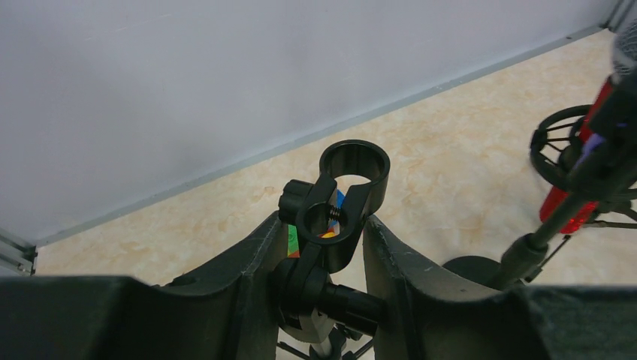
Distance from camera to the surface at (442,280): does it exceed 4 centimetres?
Yes.
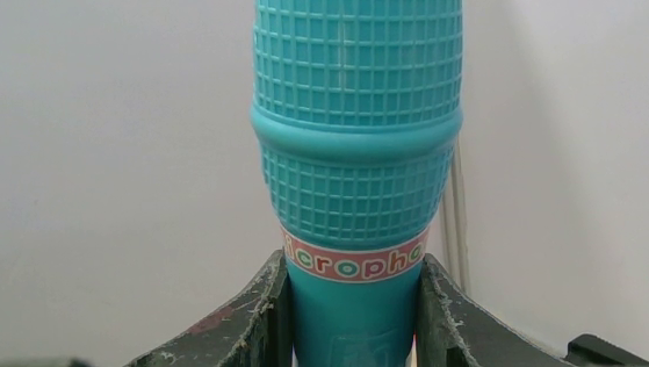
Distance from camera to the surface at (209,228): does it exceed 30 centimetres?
Yes.
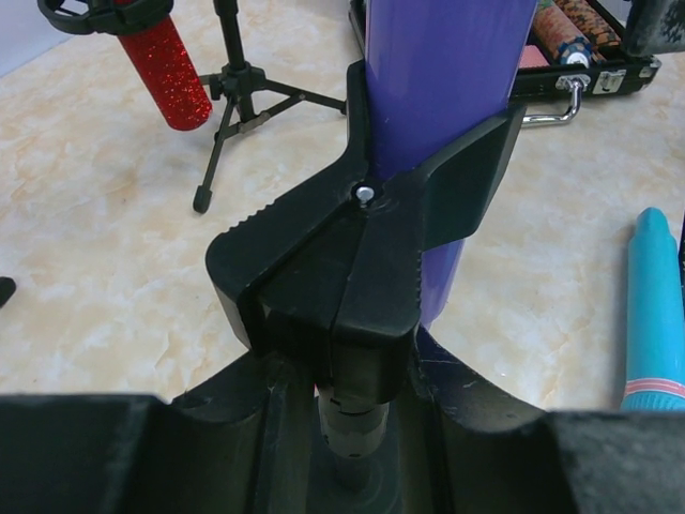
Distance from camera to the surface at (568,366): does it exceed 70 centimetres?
No.
